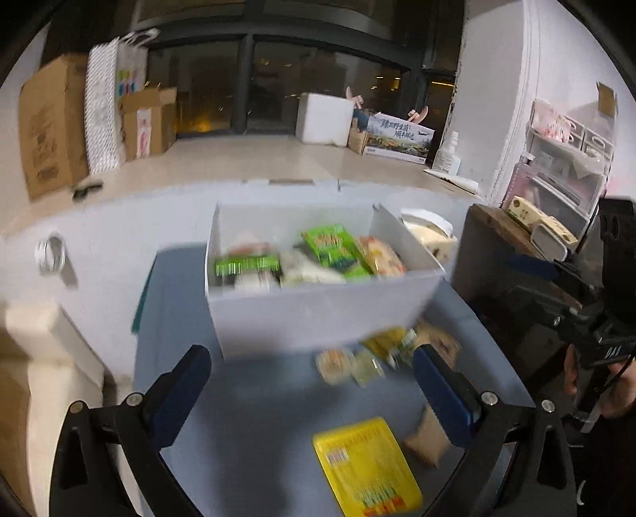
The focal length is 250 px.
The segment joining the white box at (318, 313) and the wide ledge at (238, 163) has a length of 414 mm.
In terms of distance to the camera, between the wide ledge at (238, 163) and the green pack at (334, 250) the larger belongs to the wide ledge.
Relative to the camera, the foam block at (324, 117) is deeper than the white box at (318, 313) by 423 mm.
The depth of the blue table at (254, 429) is 223 mm.
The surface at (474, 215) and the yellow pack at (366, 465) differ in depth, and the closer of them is the yellow pack at (366, 465).
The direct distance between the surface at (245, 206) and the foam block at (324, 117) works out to 539 mm.
